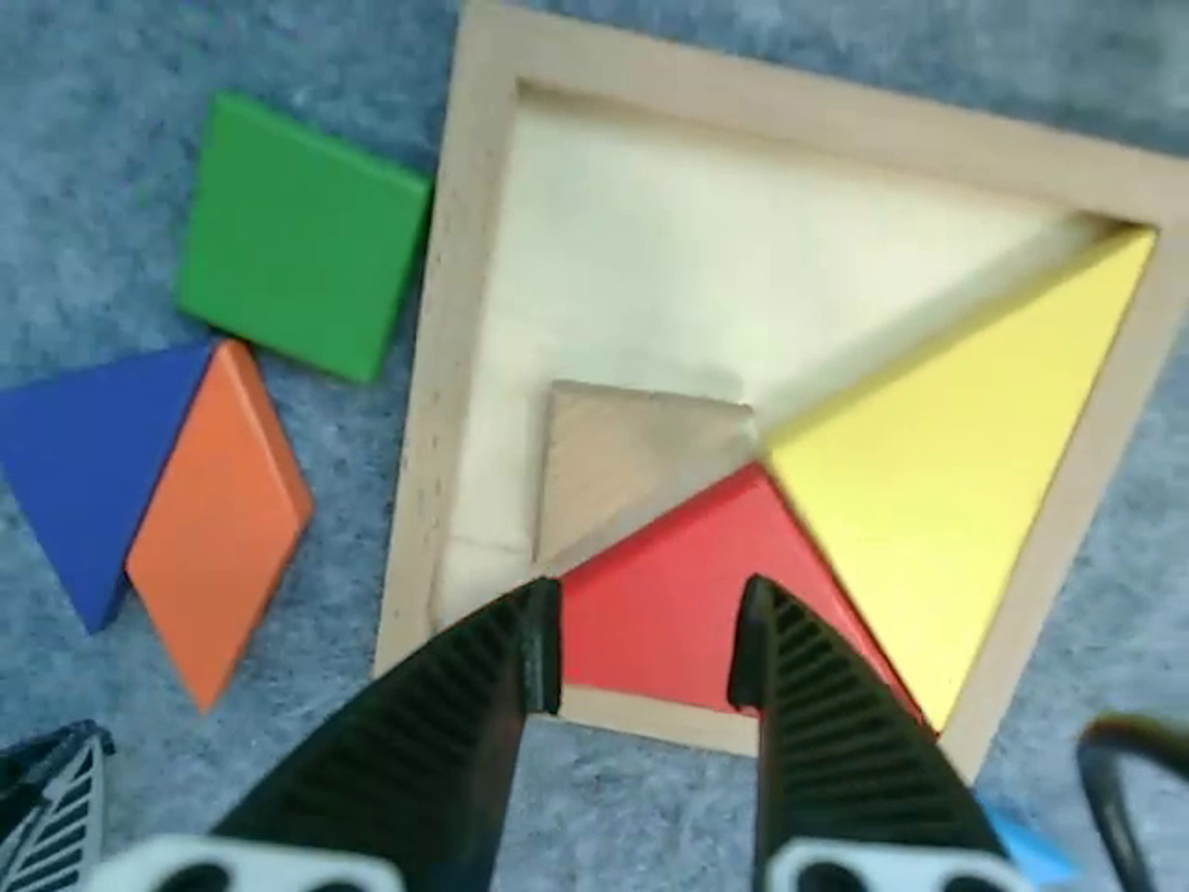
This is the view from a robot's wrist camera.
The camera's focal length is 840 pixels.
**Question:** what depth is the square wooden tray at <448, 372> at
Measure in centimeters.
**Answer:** 14.1cm

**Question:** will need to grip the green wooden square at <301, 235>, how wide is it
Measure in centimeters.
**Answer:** 3.5cm

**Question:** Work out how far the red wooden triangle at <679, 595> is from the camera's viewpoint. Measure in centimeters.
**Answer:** 15.2cm

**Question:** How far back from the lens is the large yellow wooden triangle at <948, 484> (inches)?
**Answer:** 5.7in

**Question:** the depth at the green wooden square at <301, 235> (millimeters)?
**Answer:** 133mm

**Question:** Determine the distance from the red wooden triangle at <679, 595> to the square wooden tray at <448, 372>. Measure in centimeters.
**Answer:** 5.7cm

